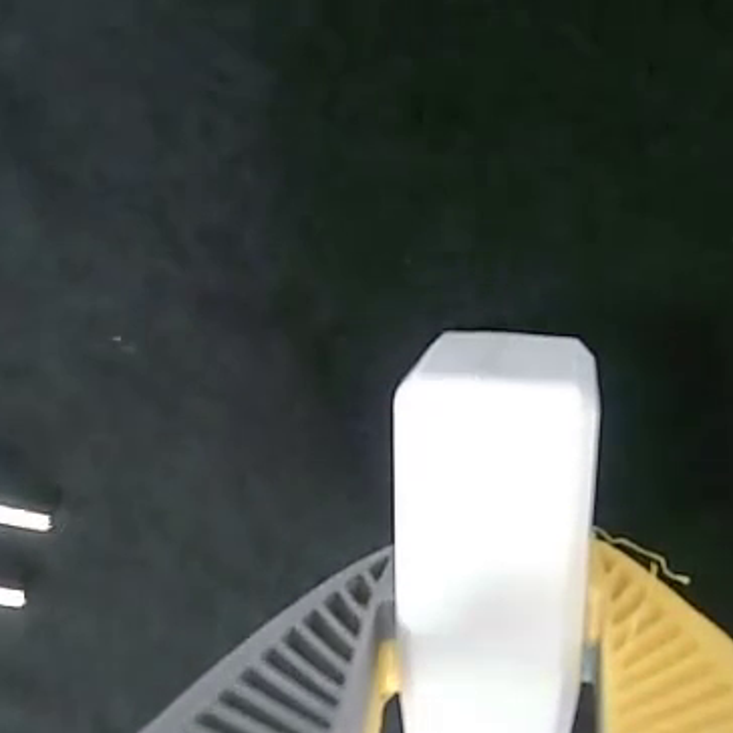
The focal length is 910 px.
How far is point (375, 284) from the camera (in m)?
0.115
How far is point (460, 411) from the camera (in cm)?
9.3
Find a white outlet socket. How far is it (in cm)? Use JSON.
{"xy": [492, 526], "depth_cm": 9.8}
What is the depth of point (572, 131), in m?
0.108
